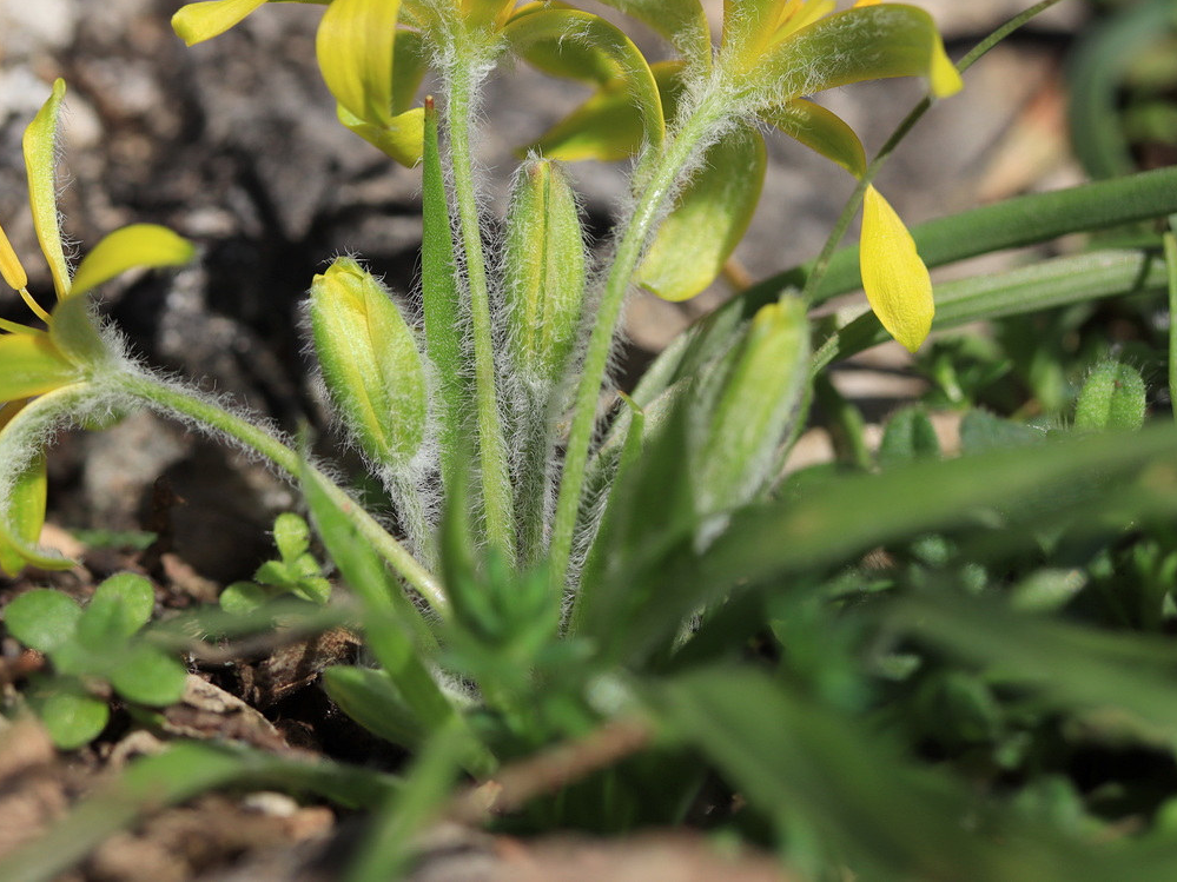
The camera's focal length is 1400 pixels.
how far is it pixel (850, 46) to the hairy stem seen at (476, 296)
It's about 3.1 centimeters.
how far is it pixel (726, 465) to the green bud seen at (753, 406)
It's about 0.4 centimeters.
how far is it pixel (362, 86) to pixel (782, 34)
It's about 3.1 centimeters.
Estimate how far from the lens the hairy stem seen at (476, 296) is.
Around 9.7 centimeters.
